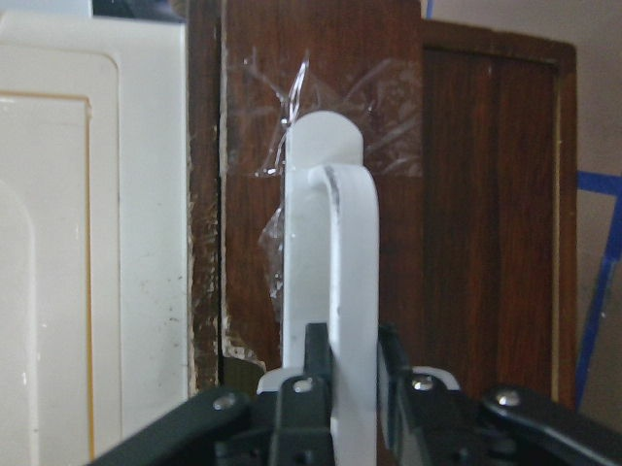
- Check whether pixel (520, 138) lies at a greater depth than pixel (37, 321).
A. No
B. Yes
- B
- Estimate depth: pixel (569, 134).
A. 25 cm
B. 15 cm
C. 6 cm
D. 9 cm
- A
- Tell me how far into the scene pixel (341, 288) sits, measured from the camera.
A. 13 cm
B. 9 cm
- A
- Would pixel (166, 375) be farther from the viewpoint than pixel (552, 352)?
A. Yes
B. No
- B
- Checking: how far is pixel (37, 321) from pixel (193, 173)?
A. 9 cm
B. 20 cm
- A
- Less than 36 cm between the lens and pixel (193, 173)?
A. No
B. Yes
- B
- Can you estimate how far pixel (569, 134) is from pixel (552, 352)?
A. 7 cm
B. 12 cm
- B
